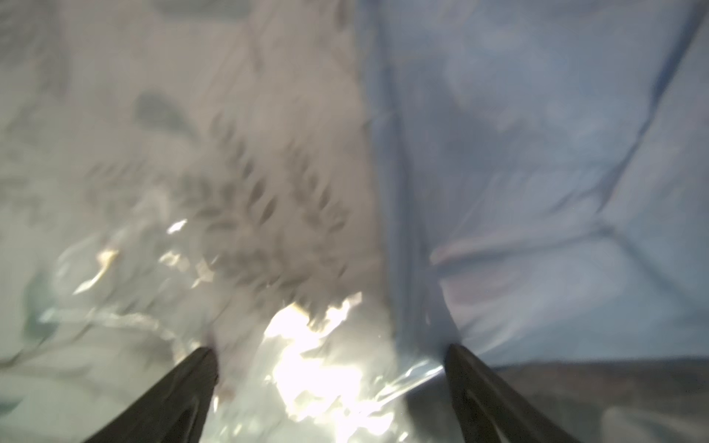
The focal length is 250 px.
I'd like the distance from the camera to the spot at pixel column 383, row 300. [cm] 9
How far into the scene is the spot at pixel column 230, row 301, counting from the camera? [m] 0.09
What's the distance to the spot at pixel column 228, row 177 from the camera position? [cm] 8
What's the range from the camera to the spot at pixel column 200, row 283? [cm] 9
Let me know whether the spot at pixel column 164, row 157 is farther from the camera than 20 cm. no
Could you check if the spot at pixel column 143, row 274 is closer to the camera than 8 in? yes
